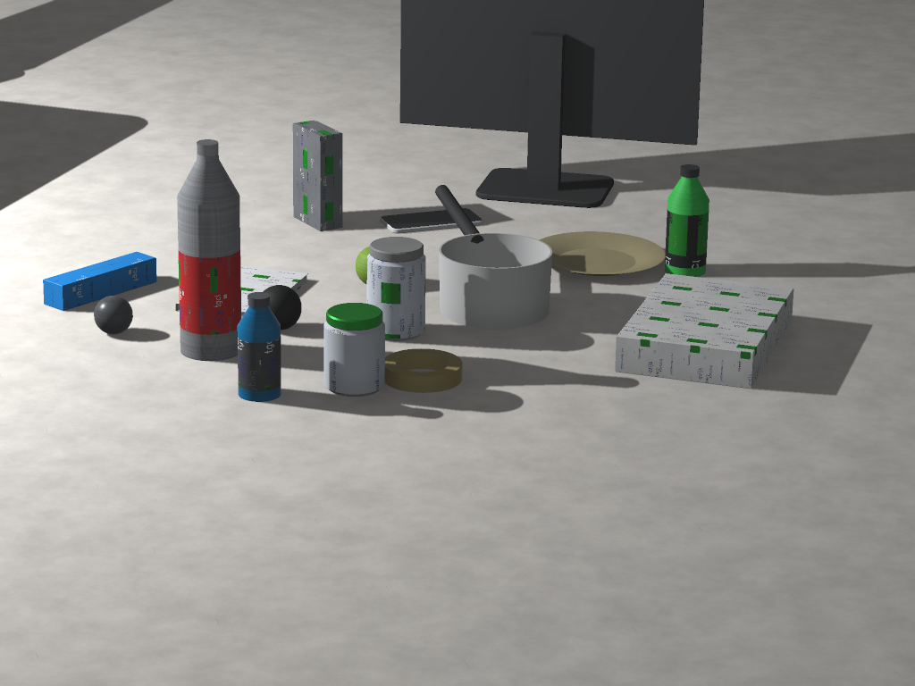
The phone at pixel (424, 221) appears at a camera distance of 441cm.
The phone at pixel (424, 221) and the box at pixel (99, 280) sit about 63cm from each other.
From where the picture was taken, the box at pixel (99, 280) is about 403cm away.
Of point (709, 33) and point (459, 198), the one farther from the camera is point (709, 33).
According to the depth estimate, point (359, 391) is 367cm from the camera.
